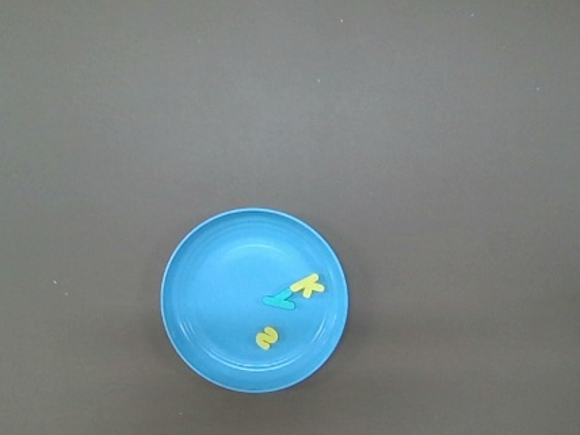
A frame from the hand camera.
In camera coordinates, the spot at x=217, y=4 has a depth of 563 millimetres.
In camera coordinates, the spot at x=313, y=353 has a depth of 554 millimetres.
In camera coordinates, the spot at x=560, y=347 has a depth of 573 millimetres.
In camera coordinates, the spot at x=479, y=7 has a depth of 564 millimetres.
